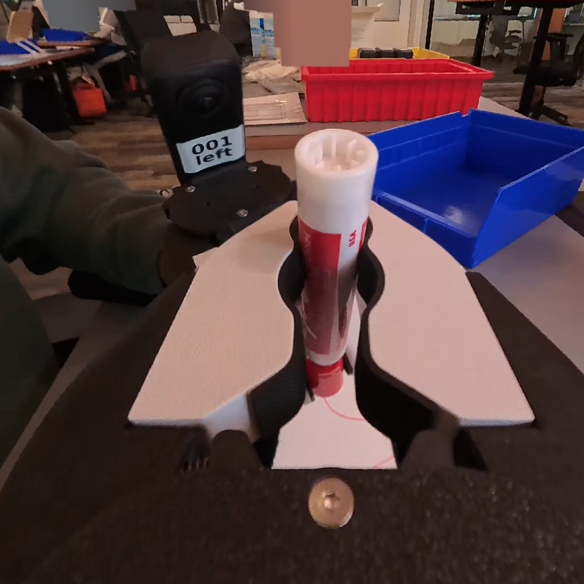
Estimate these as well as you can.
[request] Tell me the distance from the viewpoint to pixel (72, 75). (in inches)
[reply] Around 160.5 in.
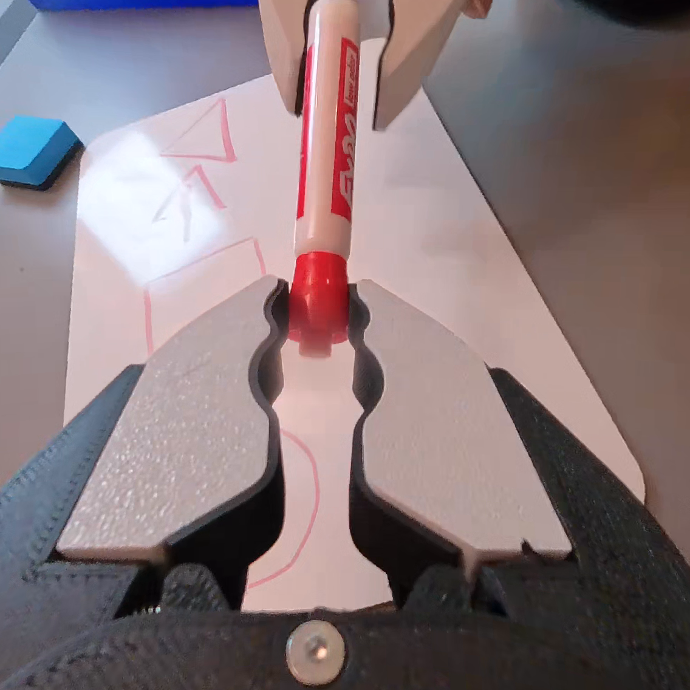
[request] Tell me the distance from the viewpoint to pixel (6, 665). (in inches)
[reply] Around 2.1 in.
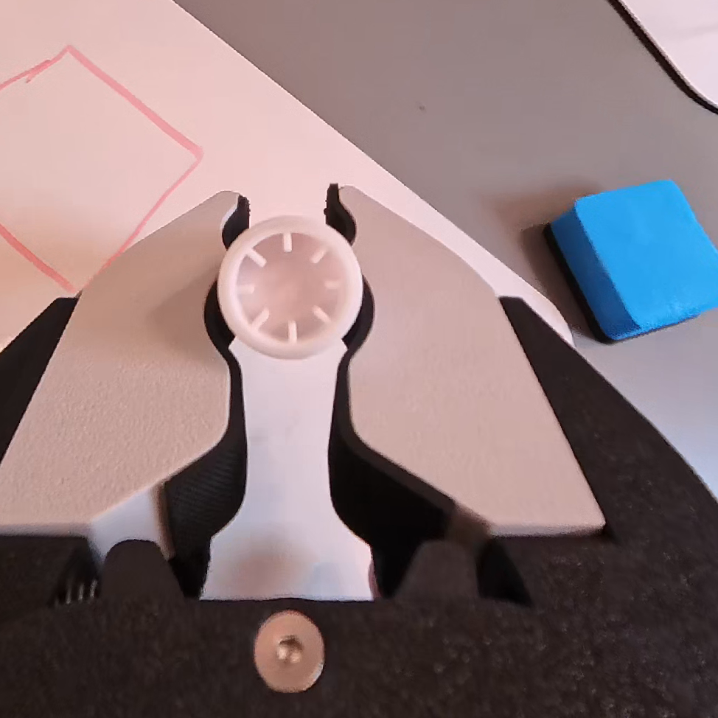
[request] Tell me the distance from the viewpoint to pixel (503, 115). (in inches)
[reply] Around 9.6 in.
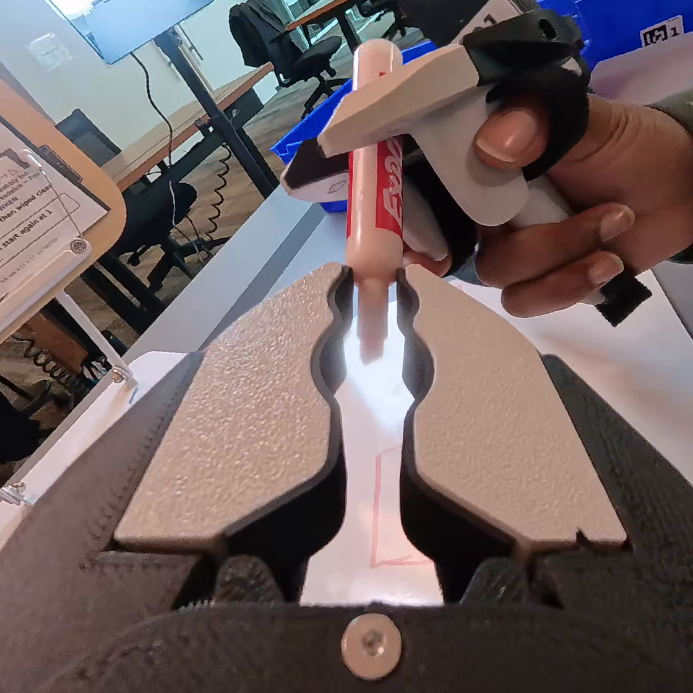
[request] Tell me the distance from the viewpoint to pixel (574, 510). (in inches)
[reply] Around 2.7 in.
